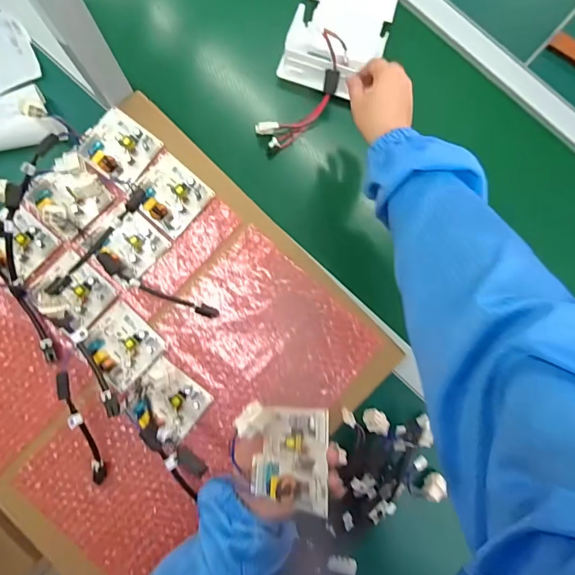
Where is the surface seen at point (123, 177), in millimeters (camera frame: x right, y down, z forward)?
(-224, -150, 538)

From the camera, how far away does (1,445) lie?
494 mm

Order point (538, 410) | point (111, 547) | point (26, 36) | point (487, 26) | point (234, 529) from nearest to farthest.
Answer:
1. point (538, 410)
2. point (234, 529)
3. point (111, 547)
4. point (26, 36)
5. point (487, 26)

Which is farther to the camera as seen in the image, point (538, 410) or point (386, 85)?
point (386, 85)

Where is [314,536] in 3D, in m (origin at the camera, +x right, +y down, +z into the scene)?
(0.036, 0.325, 0.515)

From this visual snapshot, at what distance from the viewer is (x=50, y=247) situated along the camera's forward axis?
0.52 m

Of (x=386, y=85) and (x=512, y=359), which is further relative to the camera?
(x=386, y=85)

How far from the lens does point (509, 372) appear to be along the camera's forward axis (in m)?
0.28

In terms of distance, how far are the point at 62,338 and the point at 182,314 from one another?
0.507ft

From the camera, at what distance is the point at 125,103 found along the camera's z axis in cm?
55.2

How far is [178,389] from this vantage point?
0.51m

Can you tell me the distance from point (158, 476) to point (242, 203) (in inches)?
14.64

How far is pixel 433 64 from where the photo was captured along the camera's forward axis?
0.63 meters

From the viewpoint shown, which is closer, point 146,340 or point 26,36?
point 146,340

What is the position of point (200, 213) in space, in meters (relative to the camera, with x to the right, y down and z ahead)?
(-0.119, -0.101, 0.537)

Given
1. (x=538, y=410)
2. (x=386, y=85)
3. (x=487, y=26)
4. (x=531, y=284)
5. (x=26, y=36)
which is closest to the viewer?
(x=538, y=410)

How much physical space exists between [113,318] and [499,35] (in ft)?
2.95

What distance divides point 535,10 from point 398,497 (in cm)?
88.0

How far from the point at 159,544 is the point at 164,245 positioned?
38.1 cm

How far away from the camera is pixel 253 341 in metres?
0.53

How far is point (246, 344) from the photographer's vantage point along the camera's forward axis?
1.731ft

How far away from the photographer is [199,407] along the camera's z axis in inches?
20.03

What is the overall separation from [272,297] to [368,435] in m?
0.22
